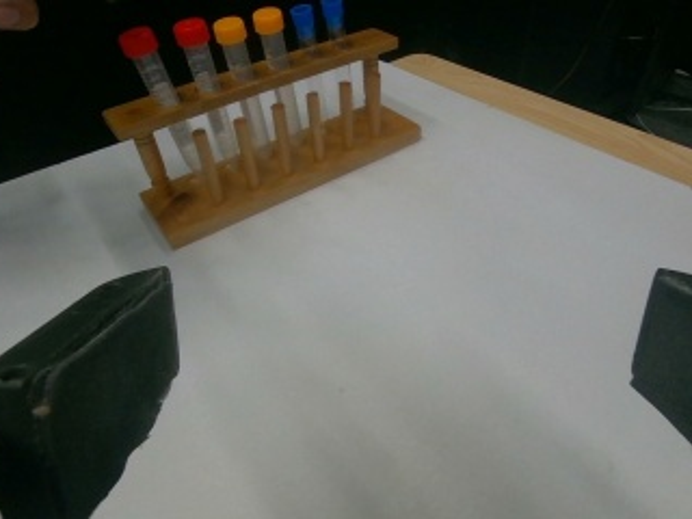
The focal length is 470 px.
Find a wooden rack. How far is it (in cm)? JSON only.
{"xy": [200, 202], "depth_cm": 35.7}
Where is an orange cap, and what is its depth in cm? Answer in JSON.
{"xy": [230, 33], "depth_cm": 31.7}
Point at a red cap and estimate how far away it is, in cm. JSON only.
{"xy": [189, 29], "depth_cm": 29.8}
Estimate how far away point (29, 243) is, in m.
0.354
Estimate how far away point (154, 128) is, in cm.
31.3
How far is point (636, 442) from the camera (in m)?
0.222
